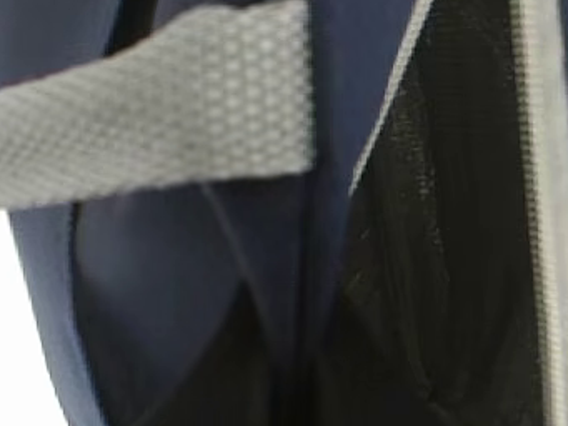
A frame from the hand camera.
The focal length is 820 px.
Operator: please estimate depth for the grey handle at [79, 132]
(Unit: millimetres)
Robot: It's about 107 mm away.
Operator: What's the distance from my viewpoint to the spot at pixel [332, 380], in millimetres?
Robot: The camera is 96 mm from the spot at pixel [332, 380].
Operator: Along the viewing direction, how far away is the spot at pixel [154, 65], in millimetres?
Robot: 102 mm, roughly.
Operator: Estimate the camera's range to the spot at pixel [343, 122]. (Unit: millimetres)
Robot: About 102 mm.
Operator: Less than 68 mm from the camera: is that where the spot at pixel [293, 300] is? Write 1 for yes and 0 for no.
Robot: 0
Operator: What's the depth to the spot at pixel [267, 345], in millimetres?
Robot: About 104 mm from the camera.
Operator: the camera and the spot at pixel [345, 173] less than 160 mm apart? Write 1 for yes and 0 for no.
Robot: 1
